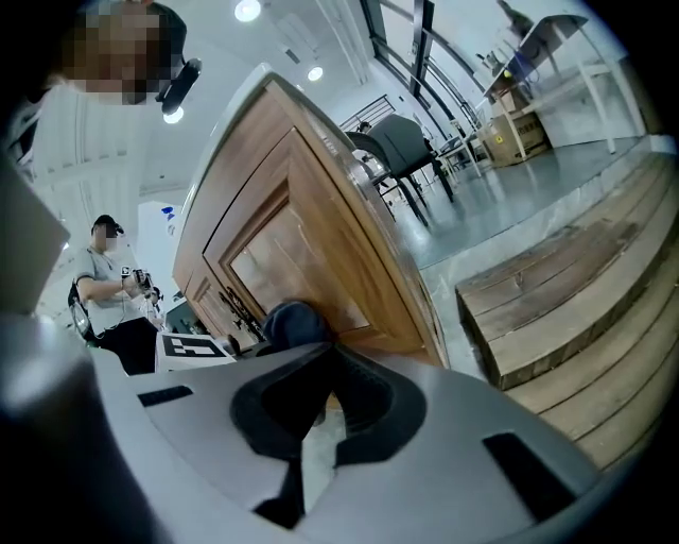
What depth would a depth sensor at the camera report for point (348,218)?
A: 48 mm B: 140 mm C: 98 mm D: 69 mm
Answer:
B
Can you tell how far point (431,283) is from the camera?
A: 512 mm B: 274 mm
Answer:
A
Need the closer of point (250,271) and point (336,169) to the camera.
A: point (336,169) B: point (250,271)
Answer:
A
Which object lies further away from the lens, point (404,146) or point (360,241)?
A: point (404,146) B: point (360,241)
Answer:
A
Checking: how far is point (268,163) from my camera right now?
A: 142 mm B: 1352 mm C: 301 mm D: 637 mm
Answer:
A
